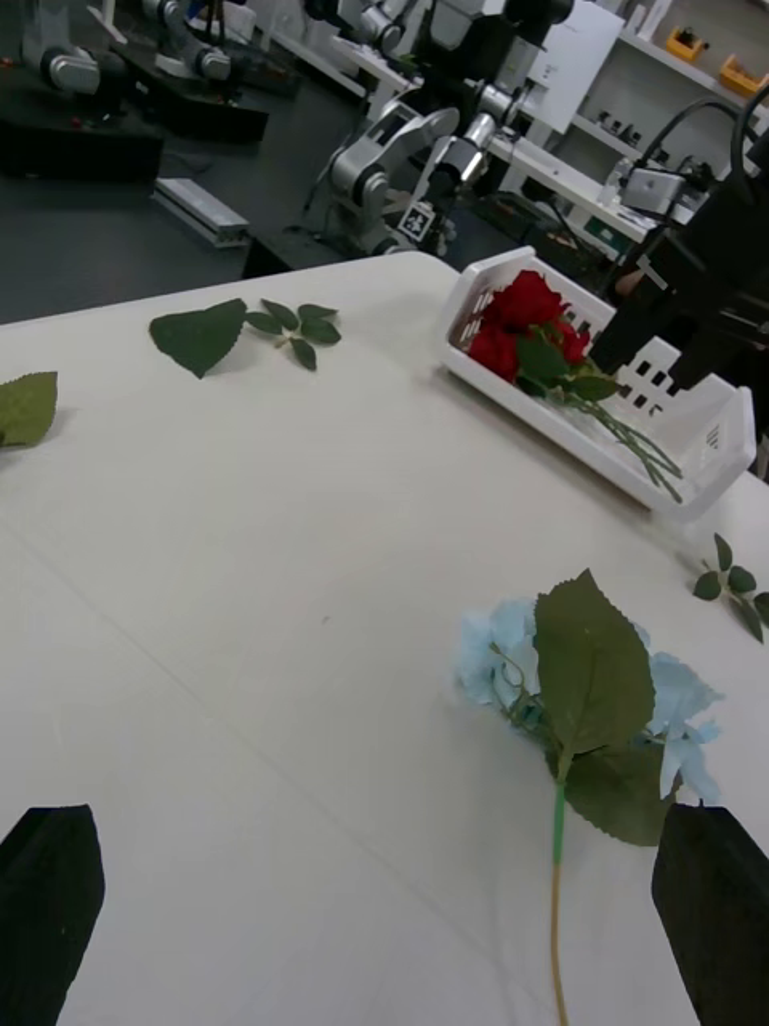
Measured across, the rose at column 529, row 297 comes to 0.069 meters.
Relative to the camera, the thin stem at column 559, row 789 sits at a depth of 0.372 meters.
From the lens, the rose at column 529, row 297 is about 0.707 meters away.
